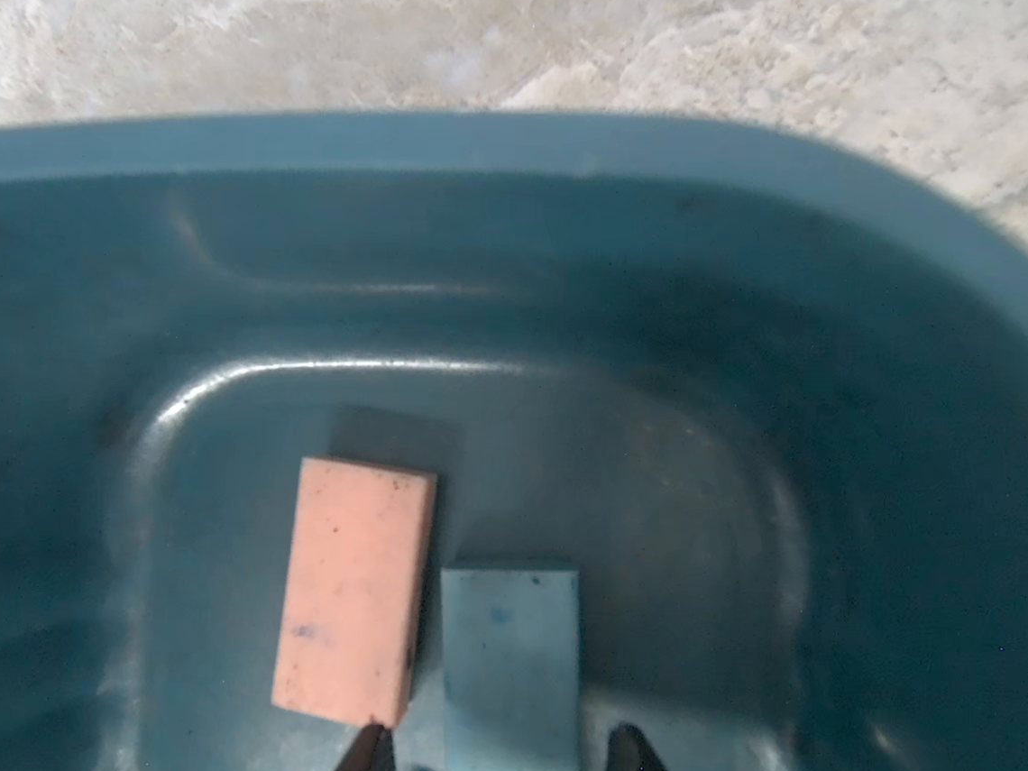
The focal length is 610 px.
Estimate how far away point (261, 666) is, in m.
0.125
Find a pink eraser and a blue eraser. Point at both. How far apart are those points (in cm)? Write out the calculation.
Pink eraser: at (356, 592), depth ≈ 11.3 cm
Blue eraser: at (509, 695), depth ≈ 10.9 cm
Offset in the image plane ≈ 3.3 cm
Depth offset = 11.3 − 10.9 = 0.4 cm
Distance = √(offset in the image plane² + depth offset²) = √(3.3² + 0.4²) = 3.3 cm
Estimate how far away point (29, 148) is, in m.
0.064
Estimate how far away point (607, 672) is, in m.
0.116
